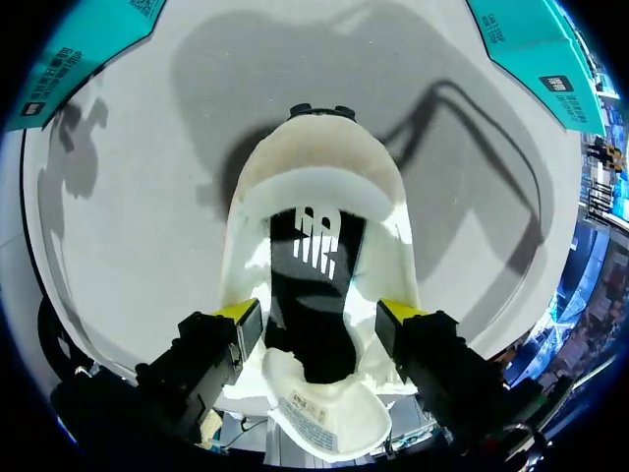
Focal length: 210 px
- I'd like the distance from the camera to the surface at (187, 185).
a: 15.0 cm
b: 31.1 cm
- a
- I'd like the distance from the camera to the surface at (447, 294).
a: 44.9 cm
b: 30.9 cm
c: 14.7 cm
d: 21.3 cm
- d
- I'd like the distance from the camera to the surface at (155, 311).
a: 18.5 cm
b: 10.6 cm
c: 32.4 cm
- a
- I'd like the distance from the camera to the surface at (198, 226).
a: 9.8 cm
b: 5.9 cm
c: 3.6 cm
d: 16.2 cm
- d
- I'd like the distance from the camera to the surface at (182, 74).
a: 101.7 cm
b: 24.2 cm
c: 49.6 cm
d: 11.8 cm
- d
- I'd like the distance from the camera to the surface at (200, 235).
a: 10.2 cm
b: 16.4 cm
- b
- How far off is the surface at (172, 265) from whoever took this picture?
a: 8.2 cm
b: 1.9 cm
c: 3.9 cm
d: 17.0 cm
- d
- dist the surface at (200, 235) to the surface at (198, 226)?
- 0.8 cm
